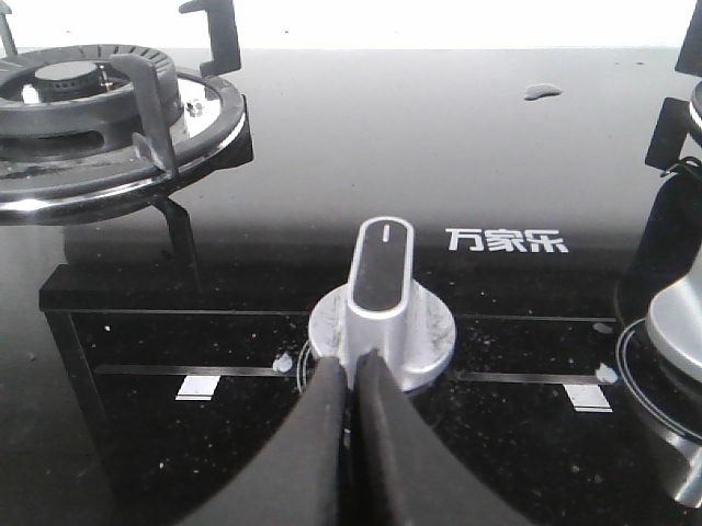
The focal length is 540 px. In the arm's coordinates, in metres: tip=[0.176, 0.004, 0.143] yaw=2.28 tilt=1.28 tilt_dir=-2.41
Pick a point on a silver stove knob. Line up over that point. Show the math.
Silver stove knob: pixel (382, 313)
Spot straight below the gripper: (353, 478)
Error right in the image ~ 0.008 m
Error up in the image ~ 0.016 m
Image right, in the arm's axes = (cos(yaw), sin(yaw)) = (cos(2.28), sin(2.28)) = (-0.651, 0.759)
Image up, in the arm's axes = (-sin(yaw), cos(yaw)) = (-0.759, -0.651)
Move = error right * image right + error up * image up = 0.008 * (-0.651, 0.759) + 0.016 * (-0.759, -0.651) = (-0.017, -0.004) m
New position = tip + move = (0.176, 0.004) + (-0.017, -0.004) = (0.159, 0.000) m
Length of the move = sqrt((-0.017)**2 + (-0.004)**2) = 0.017 m
Lined up before the move (within 0.02 m)? 0.017 < 0.02, so yes
